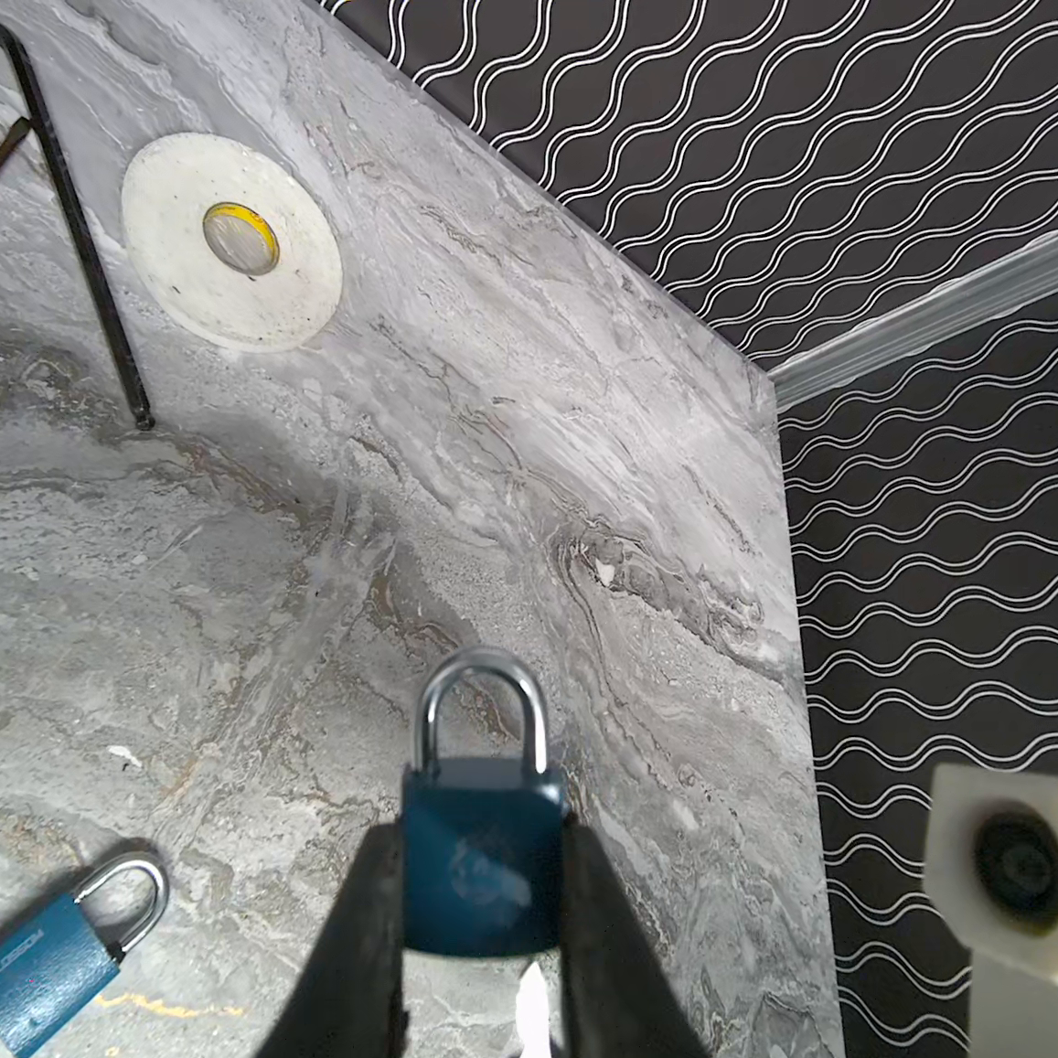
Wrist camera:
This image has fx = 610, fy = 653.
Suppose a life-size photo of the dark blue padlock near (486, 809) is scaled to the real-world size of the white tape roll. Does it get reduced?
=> No.
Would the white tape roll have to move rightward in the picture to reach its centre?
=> Yes.
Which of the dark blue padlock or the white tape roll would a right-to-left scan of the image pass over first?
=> The dark blue padlock.
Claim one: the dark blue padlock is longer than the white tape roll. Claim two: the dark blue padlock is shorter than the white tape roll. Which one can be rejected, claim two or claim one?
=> Claim one.
